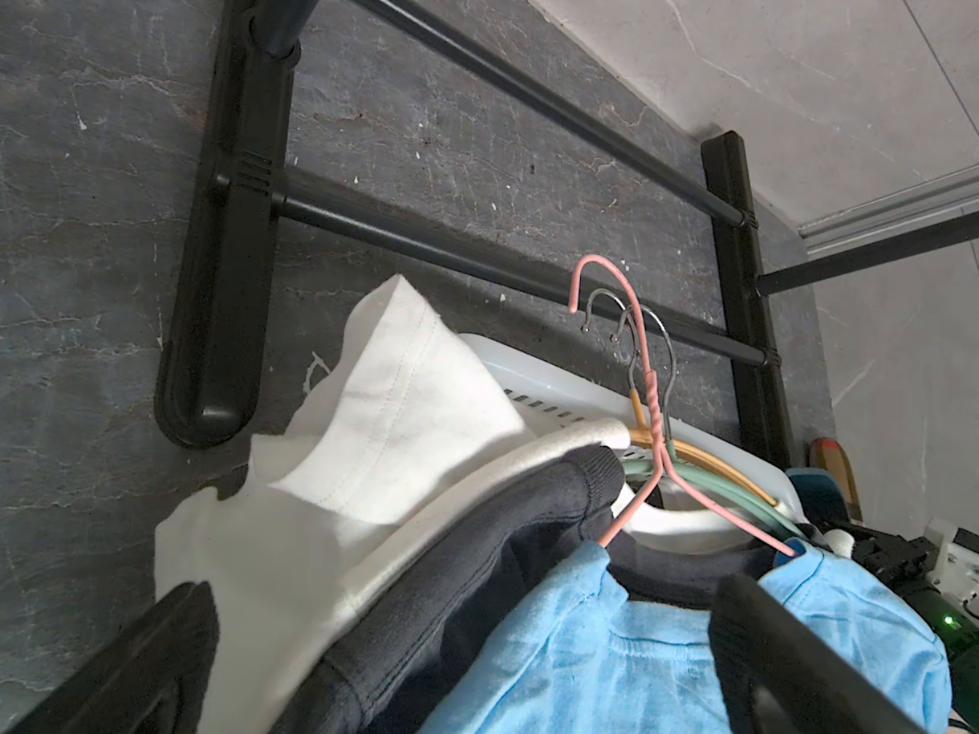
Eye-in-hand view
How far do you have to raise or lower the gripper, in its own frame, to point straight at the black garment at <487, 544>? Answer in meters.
0.060 down
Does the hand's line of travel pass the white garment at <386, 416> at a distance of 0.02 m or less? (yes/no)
No
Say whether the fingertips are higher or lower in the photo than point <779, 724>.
Higher
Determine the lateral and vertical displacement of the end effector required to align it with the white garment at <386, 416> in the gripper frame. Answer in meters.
0.027 to the left / 0.026 down
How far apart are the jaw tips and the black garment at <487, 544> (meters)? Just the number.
0.090
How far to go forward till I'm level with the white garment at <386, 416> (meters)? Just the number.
0.088
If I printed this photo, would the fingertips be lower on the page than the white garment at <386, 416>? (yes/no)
Yes
